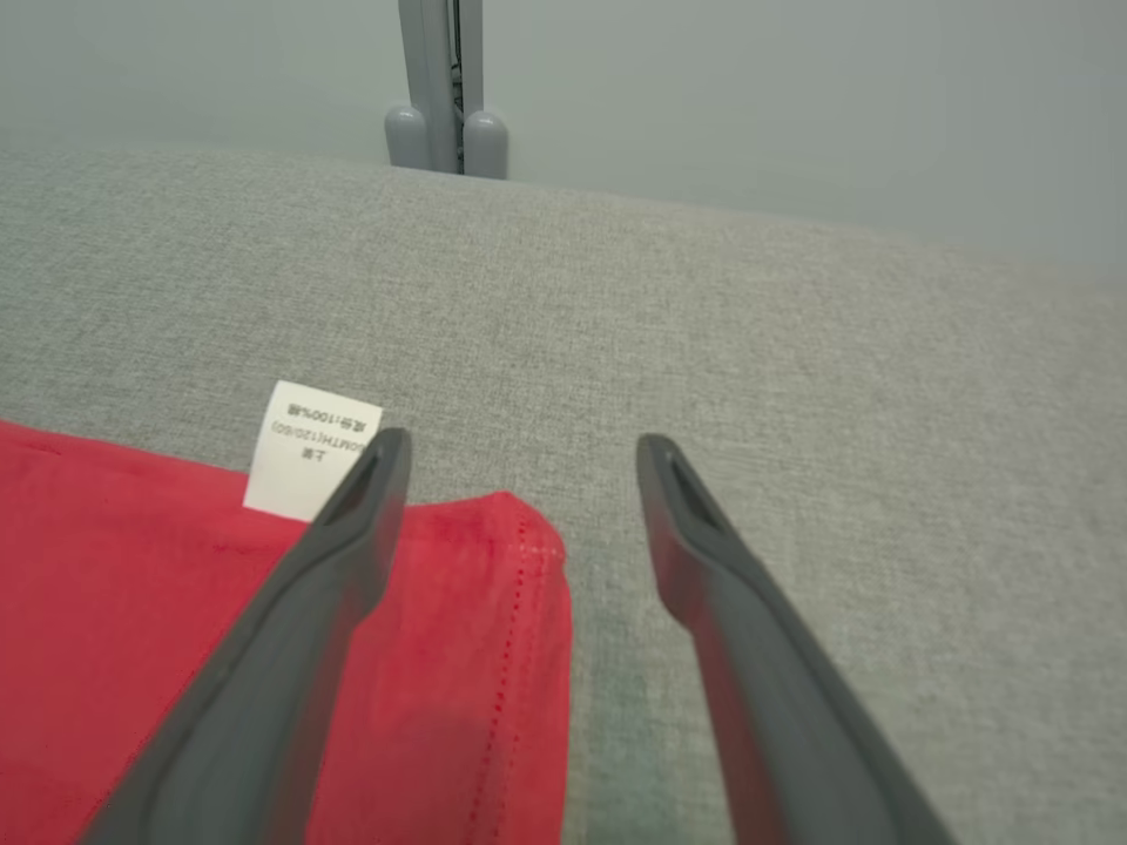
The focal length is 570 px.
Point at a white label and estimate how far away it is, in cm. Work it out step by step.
Location: (321, 426)
Edges: (294, 518), (329, 393)
Apparent span = √((329 - 294)² + (518 - 393)²) = 130 px
Actual span ≈ 3.0 cm
Depth = focal length × actual span / apparent span = 570 × 3.0 / 130 = 13.2 cm
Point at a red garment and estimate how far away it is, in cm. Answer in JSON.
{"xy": [22, 567], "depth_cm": 12.7}
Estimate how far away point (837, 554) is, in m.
0.14
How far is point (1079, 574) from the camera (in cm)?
14.6
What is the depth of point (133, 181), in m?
0.23
